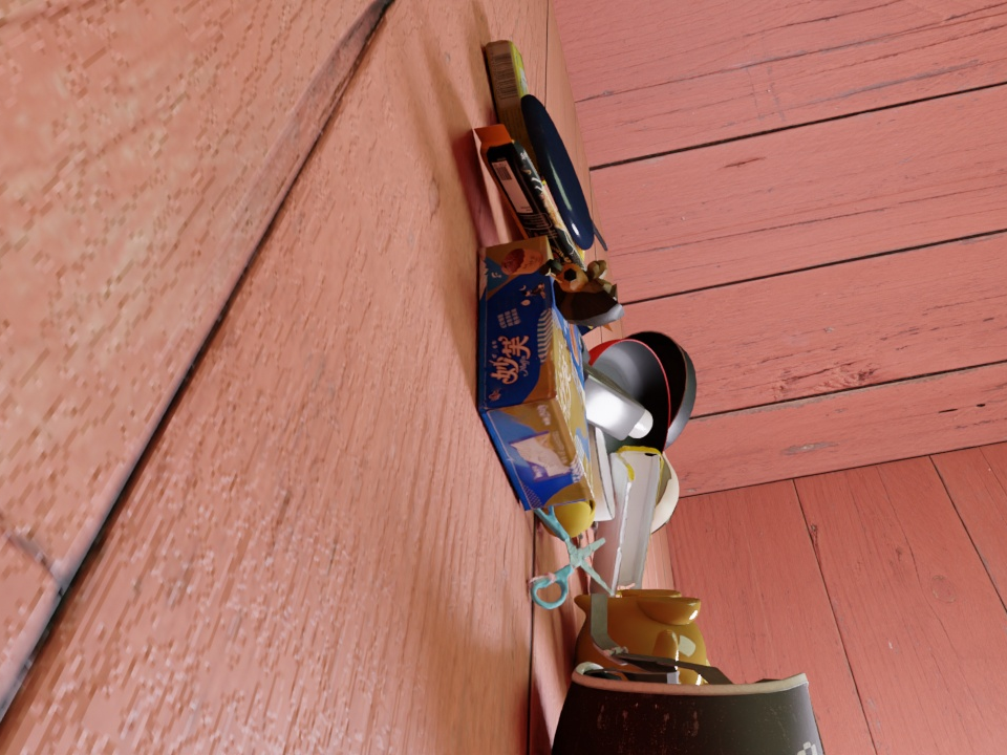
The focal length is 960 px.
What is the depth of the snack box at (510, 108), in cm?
124.5
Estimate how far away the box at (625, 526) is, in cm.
119.9
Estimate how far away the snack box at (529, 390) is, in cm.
88.9
